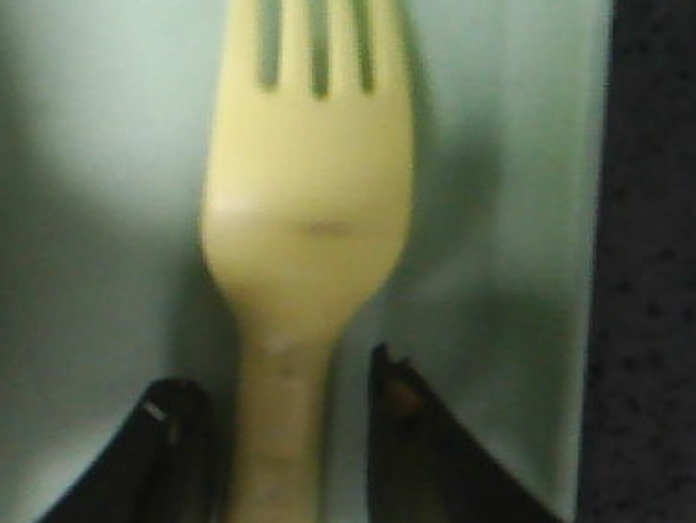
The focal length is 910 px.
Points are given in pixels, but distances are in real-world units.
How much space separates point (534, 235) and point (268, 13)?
0.044m

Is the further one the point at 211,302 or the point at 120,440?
the point at 211,302

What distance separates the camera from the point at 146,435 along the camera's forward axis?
0.096 meters

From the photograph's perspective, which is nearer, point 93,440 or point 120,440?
point 120,440

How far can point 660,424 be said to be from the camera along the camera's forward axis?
13.3cm

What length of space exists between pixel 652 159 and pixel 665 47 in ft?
0.047

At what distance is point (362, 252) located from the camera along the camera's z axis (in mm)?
111

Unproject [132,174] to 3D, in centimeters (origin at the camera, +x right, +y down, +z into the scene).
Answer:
(-2.8, -1.1, 11.8)

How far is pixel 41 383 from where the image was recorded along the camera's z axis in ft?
0.414

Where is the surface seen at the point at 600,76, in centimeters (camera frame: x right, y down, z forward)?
(3.1, -2.3, 11.6)

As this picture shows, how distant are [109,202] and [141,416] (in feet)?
0.106

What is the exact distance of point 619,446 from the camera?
0.134m

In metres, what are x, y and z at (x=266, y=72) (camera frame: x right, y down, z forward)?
(-0.010, -0.024, 0.112)

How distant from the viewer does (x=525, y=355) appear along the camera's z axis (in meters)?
0.126

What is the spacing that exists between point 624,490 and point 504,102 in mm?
59

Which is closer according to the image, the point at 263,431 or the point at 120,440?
the point at 120,440

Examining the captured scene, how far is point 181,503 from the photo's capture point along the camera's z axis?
0.309 feet

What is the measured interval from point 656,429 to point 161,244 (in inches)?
2.87

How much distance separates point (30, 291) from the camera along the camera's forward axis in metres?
0.122

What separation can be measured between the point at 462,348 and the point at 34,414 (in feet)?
0.198

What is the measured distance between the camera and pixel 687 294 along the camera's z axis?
0.417ft
